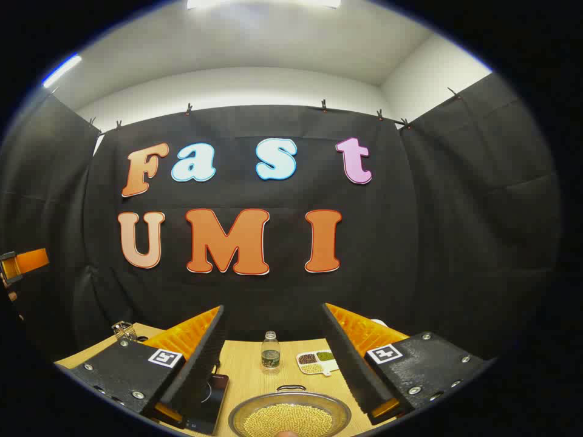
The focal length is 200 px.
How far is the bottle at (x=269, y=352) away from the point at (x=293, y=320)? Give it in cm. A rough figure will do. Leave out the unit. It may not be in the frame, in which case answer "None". 34
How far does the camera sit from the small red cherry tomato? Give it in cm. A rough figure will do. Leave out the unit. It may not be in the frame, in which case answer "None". None
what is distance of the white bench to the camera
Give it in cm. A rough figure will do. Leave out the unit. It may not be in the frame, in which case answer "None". None
